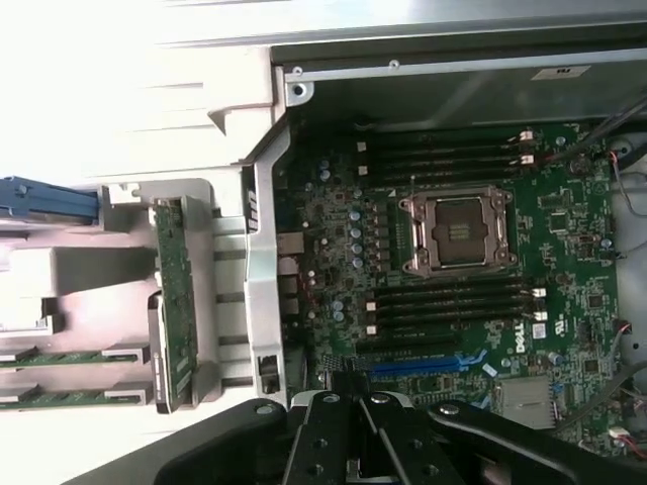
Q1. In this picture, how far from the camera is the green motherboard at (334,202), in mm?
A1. 356

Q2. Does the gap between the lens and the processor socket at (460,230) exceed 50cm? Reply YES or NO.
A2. NO

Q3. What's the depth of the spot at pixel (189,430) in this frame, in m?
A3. 0.089

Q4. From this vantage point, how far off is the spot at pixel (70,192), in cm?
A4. 29.2

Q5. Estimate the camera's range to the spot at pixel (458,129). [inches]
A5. 14.0

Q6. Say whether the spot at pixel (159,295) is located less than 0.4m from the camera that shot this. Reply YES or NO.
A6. YES

